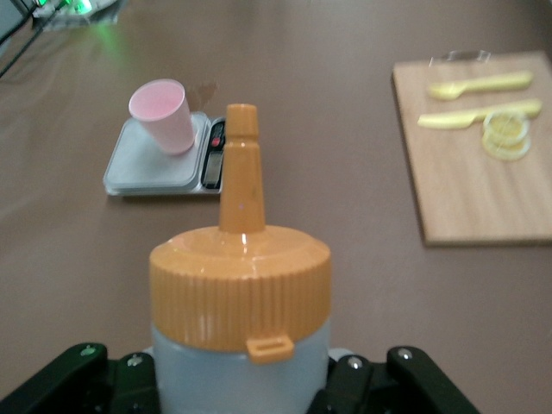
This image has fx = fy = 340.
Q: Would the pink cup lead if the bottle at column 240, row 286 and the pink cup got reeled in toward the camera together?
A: no
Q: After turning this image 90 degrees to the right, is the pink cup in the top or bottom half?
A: top
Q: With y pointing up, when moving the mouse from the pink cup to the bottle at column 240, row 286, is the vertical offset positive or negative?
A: negative
